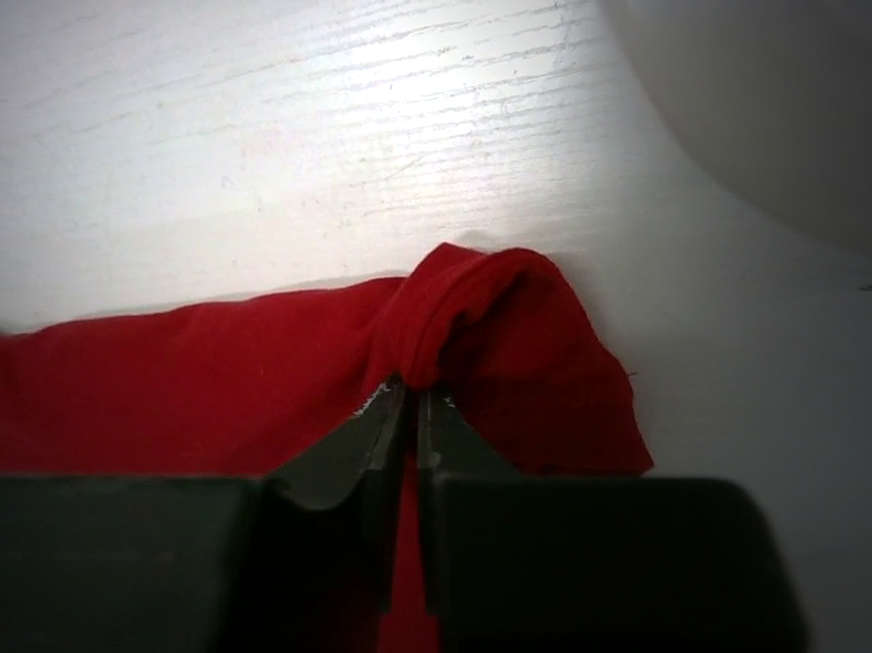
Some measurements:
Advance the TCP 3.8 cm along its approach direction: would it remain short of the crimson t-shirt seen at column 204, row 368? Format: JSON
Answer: {"result": false}
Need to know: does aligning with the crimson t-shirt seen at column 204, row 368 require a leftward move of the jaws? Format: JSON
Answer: {"result": true}
